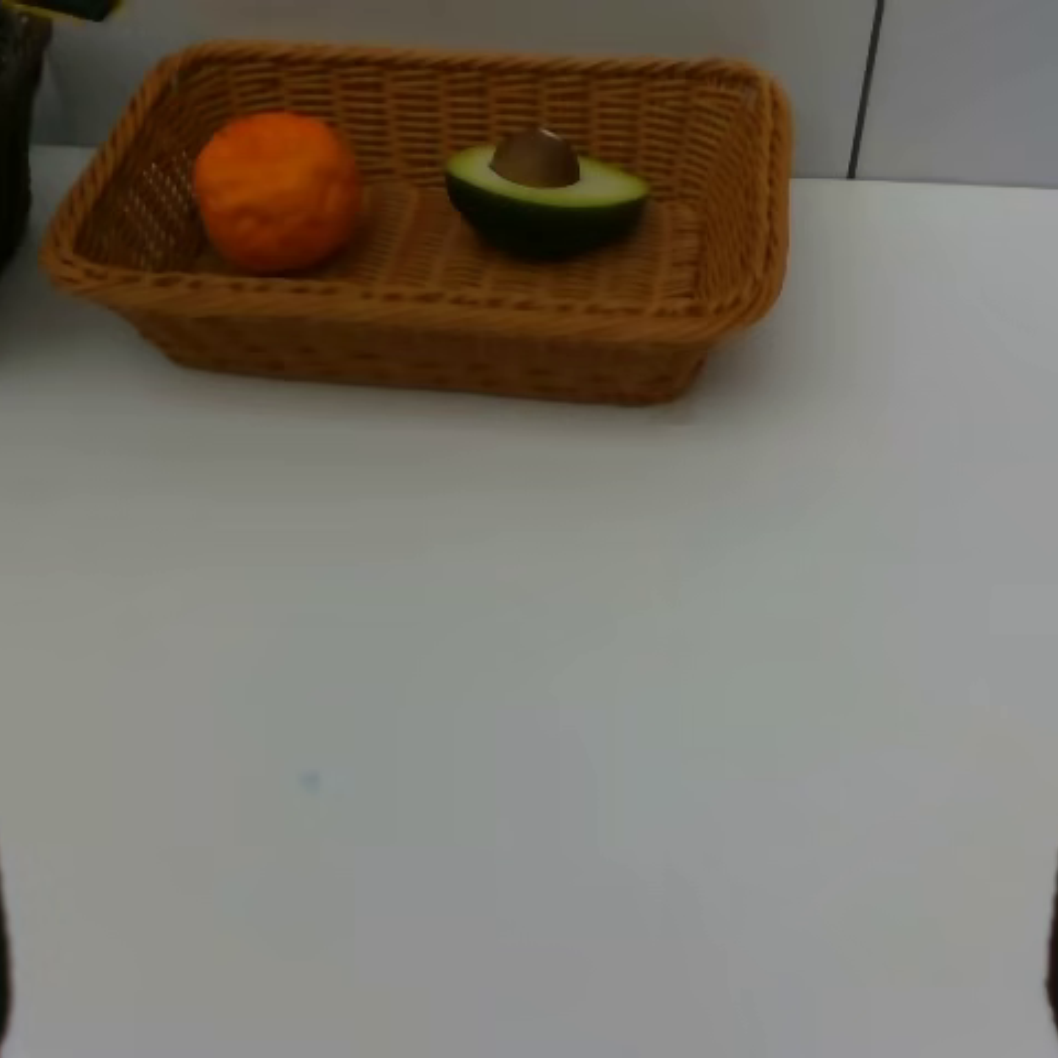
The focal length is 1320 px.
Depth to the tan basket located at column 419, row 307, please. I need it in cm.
Approx. 49.7 centimeters

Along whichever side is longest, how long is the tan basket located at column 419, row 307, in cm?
Approx. 29.4 centimeters

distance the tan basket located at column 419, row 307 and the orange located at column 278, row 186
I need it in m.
Approx. 0.111 meters

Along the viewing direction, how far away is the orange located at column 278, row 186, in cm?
Approx. 56.3 centimeters

